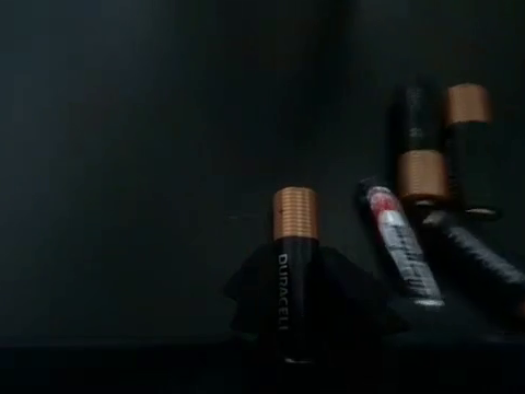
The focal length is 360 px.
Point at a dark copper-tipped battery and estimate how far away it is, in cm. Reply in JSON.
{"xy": [296, 245], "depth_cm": 9.9}
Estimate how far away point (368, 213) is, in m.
0.120
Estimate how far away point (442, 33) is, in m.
0.154
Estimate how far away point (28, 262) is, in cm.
11.4
